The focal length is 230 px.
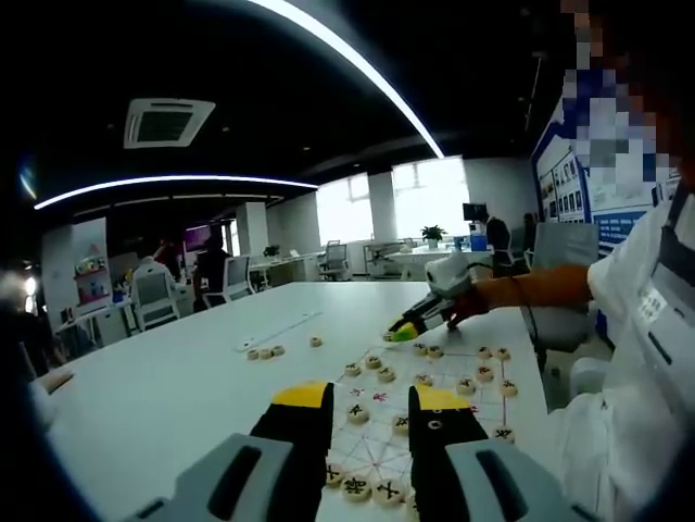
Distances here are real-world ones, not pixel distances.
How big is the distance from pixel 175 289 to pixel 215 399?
2.55 meters

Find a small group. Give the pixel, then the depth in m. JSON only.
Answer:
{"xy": [264, 352], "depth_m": 0.425}

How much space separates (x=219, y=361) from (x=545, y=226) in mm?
1681

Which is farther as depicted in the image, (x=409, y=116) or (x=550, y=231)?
(x=409, y=116)

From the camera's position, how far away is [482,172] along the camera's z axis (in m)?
3.82

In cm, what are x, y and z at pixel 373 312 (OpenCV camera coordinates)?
(2.5, 9.0, 65.4)

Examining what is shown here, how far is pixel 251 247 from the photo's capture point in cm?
599.2

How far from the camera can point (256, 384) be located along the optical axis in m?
0.33

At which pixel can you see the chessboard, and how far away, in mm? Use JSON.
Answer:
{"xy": [378, 433], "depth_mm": 219}

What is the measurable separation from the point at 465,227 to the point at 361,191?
8.378ft

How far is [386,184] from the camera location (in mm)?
4846

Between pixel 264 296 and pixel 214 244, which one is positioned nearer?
pixel 264 296

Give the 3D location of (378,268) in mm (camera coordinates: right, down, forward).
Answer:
(306, -286, 4986)

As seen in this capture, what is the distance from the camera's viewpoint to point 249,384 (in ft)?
1.08

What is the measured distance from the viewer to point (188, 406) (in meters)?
0.25

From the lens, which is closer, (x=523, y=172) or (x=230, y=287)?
(x=230, y=287)

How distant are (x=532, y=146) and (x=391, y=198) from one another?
10.831 ft

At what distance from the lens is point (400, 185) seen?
4693mm

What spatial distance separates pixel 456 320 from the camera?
44.9cm
